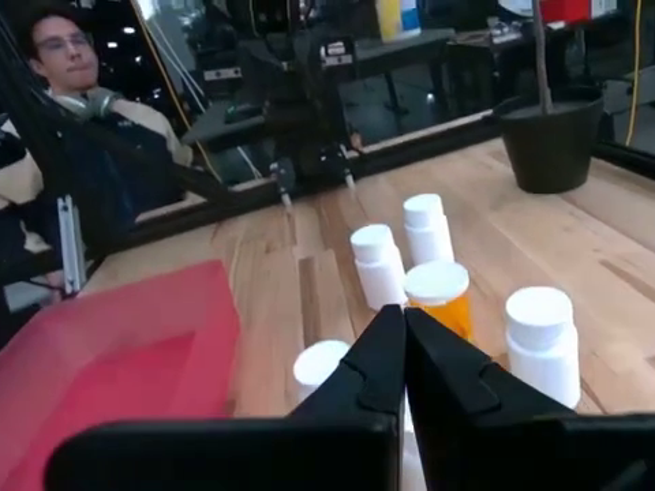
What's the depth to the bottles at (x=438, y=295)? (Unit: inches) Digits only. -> 11
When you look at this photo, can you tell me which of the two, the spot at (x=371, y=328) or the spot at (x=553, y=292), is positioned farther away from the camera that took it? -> spot at (x=553, y=292)
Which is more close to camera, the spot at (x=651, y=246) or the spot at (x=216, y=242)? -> spot at (x=651, y=246)
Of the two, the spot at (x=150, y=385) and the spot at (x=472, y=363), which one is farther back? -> spot at (x=150, y=385)
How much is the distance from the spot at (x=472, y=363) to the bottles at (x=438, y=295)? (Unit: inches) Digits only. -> 9
